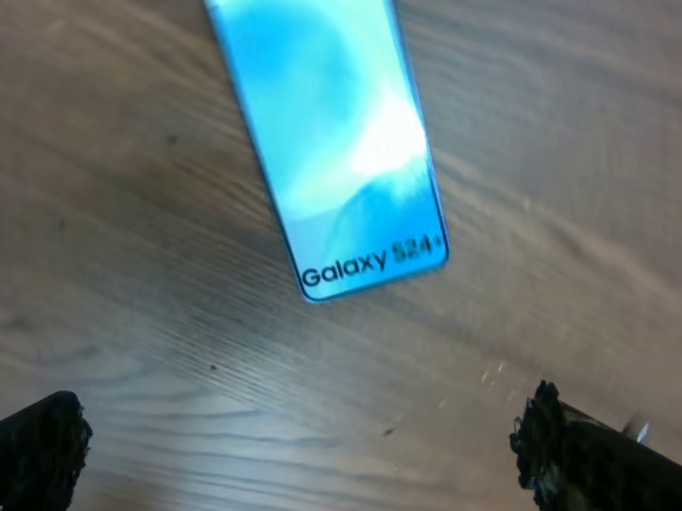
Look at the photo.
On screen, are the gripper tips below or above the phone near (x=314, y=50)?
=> Below
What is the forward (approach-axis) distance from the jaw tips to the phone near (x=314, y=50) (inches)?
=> 5.7 in
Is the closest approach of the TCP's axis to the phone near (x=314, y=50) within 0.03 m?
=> No
